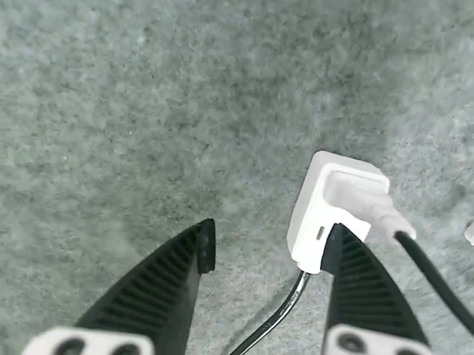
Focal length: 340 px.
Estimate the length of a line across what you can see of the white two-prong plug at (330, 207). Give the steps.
Real size ≈ 4.7 cm
Edges: (289, 222), (389, 186)
Size in the image = √((389 - 289)² + (222 - 186)²) = 106 px
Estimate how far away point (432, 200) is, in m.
0.161
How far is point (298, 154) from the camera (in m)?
0.152
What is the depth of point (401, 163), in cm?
15.4
